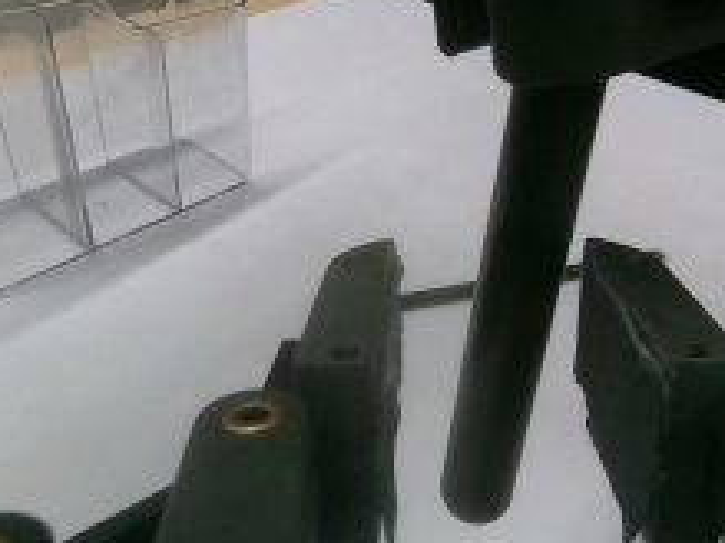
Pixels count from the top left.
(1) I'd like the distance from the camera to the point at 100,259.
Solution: It's 11.6 inches away.
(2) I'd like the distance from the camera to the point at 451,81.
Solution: It's 17.9 inches away.
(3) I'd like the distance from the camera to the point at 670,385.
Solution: It's 2.4 inches away.
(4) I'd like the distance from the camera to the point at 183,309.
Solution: It's 10.7 inches away.
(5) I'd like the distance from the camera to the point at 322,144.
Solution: It's 14.9 inches away.
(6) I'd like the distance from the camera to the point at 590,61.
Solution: It's 3.0 inches away.
